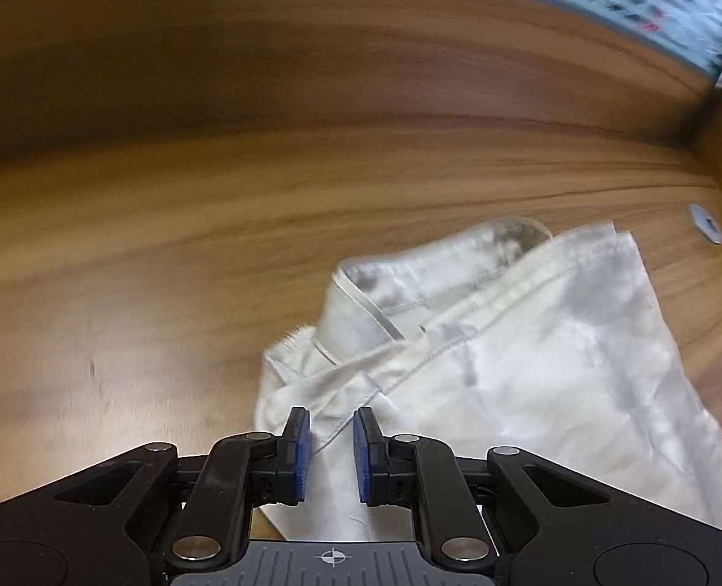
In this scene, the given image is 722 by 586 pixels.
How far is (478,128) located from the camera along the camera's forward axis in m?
0.37

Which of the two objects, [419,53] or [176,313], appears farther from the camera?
[419,53]

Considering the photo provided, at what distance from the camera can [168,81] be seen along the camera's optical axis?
25.9 cm

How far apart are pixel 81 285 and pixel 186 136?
0.432 feet

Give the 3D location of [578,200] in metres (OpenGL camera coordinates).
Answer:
(0.183, 0.078, -0.352)

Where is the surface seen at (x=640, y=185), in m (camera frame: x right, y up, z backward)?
(0.297, 0.114, -0.413)

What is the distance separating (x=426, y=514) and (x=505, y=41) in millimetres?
375

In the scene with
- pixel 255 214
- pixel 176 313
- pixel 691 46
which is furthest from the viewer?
pixel 691 46

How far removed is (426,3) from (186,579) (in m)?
0.34

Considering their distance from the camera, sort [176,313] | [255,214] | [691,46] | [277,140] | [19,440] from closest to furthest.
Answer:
[19,440]
[176,313]
[255,214]
[277,140]
[691,46]

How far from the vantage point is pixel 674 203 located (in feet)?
1.37

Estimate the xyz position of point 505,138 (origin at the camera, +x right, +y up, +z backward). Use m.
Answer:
(0.129, 0.136, -0.377)

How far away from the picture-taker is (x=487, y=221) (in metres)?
0.30

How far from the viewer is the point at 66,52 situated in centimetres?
21.0

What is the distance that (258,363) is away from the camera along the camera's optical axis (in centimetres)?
20.2

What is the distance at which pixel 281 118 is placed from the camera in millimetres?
314

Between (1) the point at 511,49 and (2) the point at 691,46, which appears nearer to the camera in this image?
(1) the point at 511,49

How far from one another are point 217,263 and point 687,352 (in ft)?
1.10

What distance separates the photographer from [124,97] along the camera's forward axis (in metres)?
0.25

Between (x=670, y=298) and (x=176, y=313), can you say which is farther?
(x=670, y=298)

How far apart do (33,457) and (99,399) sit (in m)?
0.04

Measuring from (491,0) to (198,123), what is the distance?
240 millimetres

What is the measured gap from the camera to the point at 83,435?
161 millimetres
